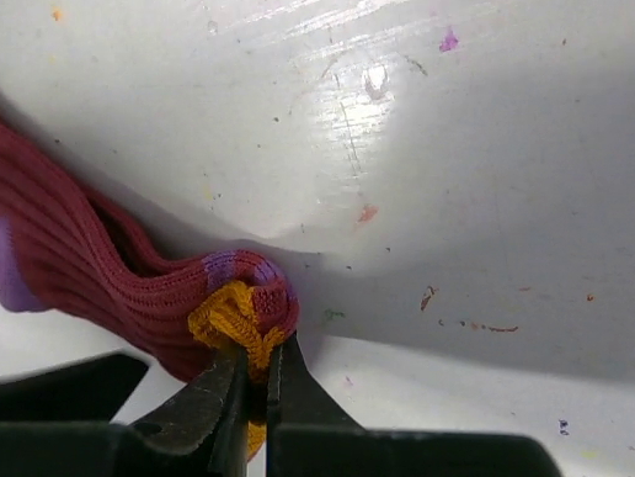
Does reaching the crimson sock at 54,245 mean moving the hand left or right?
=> Left.
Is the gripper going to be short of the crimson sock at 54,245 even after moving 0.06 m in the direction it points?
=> Nope.
